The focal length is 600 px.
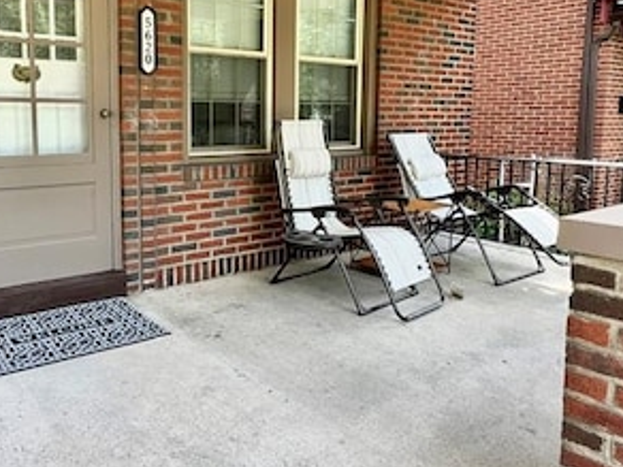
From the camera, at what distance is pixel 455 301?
383 centimetres

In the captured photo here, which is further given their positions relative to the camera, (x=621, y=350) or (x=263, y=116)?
(x=263, y=116)

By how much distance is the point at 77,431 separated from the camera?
2096 mm

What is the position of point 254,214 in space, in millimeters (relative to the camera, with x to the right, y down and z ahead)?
(-424, -153, 4204)

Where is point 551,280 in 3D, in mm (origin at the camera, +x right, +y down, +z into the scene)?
(1551, 279, 4402)

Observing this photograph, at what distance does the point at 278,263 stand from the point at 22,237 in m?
1.91

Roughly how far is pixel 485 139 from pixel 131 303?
635 cm

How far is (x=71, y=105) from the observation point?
123 inches

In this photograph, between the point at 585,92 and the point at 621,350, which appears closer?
the point at 621,350

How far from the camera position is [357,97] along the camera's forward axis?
485 centimetres

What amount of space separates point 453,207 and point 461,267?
44cm

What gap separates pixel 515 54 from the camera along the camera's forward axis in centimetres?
812

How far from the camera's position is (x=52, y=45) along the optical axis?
9.82 feet

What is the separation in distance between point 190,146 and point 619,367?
2854 millimetres

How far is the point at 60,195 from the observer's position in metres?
3.17

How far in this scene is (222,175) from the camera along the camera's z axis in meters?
3.95

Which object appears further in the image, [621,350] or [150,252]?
[150,252]

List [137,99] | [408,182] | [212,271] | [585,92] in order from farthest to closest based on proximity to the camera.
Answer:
[585,92] → [408,182] → [212,271] → [137,99]

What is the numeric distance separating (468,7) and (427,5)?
1.92ft

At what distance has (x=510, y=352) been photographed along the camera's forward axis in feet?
10.2

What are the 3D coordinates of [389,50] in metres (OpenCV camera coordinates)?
(0.60, -1.51, 4.90)

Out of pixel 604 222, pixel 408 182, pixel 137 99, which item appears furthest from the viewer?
pixel 408 182

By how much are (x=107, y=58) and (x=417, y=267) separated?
2158 mm
